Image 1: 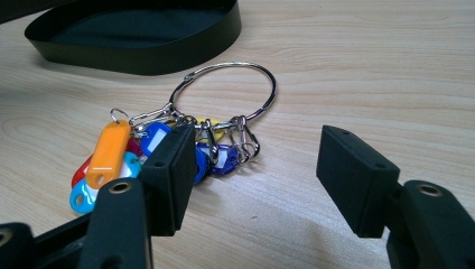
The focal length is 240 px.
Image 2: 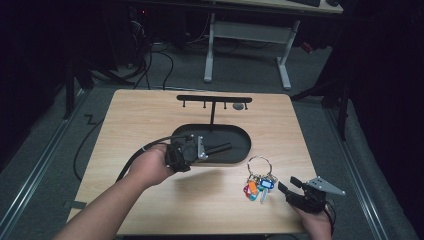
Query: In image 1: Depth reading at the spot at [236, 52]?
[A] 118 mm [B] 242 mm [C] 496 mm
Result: B
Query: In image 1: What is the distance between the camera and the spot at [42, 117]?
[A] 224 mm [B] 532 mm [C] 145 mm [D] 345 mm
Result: A
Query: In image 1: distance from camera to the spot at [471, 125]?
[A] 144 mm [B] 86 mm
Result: A
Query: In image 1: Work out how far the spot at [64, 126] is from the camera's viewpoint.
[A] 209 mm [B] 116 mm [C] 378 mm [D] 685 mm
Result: A
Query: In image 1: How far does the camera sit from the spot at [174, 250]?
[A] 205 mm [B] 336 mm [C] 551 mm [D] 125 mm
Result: D
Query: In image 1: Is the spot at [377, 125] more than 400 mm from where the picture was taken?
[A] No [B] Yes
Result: A
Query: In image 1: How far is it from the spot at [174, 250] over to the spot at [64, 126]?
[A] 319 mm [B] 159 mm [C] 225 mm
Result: B
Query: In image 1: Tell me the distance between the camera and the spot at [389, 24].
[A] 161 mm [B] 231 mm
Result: B
